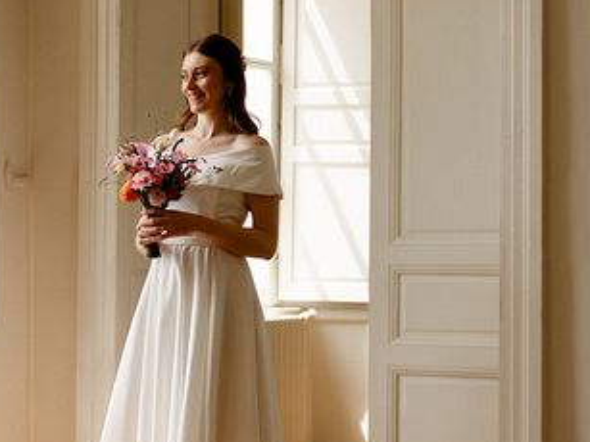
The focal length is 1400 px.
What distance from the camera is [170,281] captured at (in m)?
4.04

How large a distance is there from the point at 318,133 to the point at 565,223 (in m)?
3.05

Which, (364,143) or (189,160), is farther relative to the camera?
(364,143)

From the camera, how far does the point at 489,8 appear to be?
4625 mm

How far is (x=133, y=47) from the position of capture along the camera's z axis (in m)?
4.64

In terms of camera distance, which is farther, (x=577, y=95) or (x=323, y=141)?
(x=323, y=141)

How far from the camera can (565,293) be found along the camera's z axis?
3.96 meters

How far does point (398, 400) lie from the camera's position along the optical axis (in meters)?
4.68

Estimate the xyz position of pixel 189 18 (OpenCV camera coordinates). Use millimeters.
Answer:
(-373, -715, 4946)

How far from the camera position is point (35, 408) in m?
4.67

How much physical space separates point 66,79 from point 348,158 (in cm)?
245

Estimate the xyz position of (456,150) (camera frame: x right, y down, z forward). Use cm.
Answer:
(54, -23, 465)

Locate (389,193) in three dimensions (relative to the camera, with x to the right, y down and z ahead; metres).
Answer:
(0.32, -0.09, 4.73)

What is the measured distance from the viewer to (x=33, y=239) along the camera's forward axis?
464cm

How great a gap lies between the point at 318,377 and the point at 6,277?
269cm

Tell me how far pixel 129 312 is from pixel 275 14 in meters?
2.72

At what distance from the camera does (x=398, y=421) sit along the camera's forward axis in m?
4.67

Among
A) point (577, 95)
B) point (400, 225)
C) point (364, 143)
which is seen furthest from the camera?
point (364, 143)

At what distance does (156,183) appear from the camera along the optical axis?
12.9 feet

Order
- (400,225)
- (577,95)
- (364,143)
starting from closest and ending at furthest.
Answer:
(577,95)
(400,225)
(364,143)

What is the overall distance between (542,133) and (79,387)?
5.73 feet

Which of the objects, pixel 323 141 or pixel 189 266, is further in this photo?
pixel 323 141

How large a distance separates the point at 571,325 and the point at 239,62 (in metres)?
1.24
